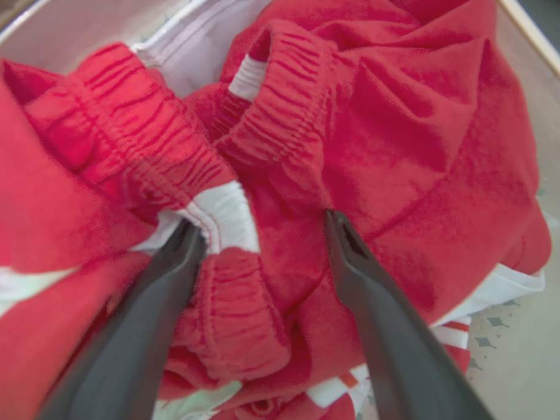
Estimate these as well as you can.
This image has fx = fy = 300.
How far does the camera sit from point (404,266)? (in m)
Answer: 0.103
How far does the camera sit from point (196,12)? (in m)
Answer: 0.122
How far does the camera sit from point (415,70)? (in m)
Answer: 0.105
